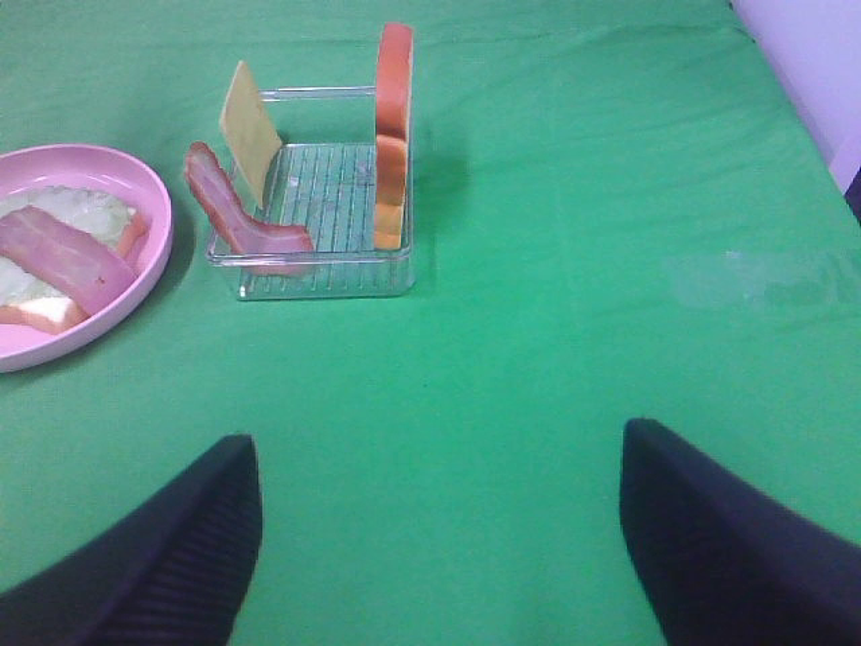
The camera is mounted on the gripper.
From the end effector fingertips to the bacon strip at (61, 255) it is 42cm.
